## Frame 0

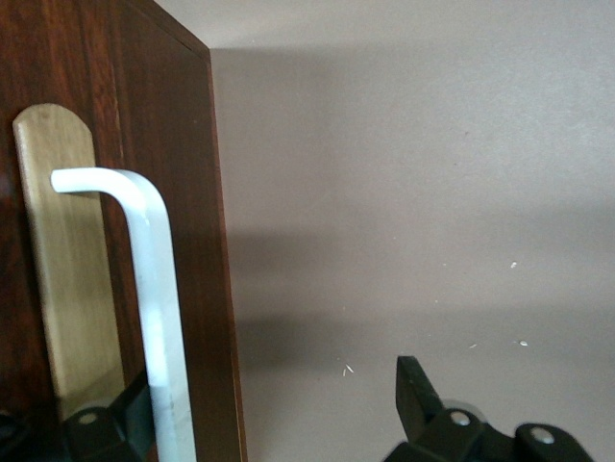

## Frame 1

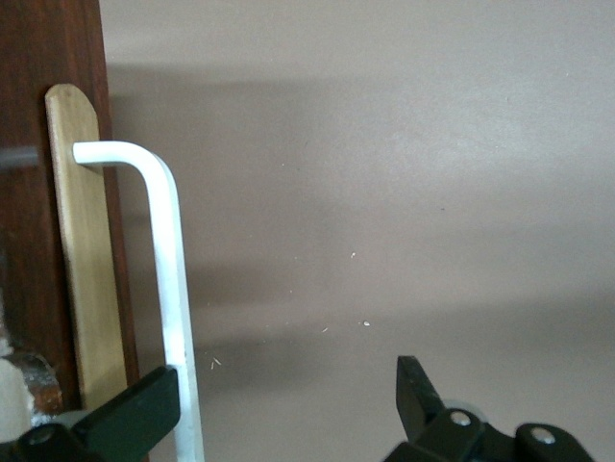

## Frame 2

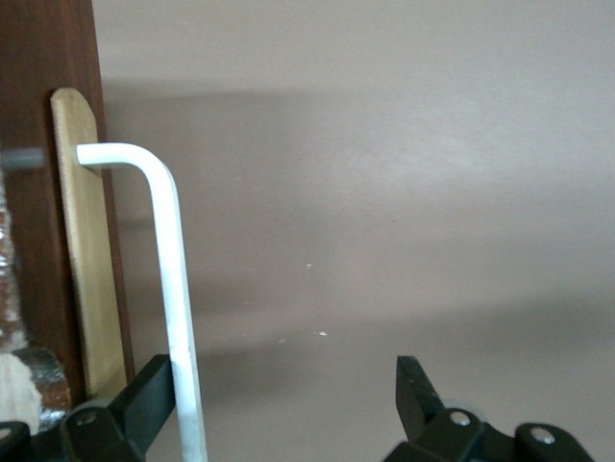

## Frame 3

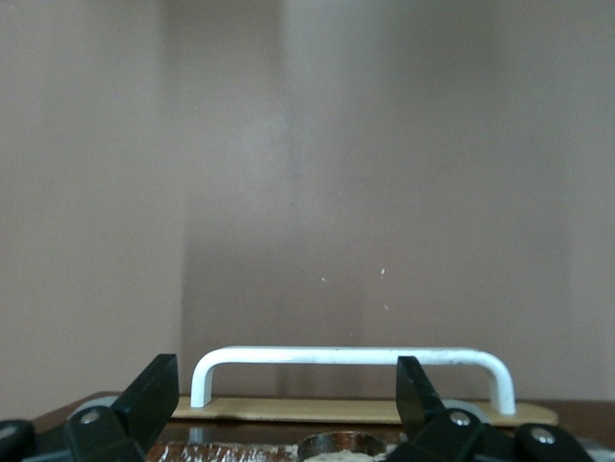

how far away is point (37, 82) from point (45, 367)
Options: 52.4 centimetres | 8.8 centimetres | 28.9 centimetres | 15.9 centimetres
28.9 centimetres
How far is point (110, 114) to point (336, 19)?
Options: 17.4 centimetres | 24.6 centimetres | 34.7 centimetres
24.6 centimetres
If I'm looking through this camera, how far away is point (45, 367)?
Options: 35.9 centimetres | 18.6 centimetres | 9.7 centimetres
35.9 centimetres
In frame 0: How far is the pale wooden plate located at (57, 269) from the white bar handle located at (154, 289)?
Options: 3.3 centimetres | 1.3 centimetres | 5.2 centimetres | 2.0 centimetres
3.3 centimetres
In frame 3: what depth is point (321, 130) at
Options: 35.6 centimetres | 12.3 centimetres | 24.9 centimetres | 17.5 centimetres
35.6 centimetres
